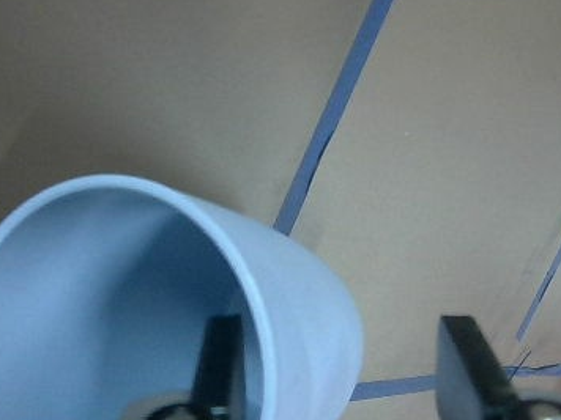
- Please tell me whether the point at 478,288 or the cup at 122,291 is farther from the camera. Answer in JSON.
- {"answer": "point at 478,288"}
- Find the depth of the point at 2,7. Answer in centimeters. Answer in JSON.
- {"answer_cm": 15.8}
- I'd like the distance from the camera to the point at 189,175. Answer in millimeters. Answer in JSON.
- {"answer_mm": 212}
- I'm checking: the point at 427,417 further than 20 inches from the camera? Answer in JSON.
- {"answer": false}
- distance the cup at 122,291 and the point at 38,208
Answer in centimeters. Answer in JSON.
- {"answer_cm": 4.6}
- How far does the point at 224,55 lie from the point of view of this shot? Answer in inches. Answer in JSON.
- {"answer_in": 8.0}
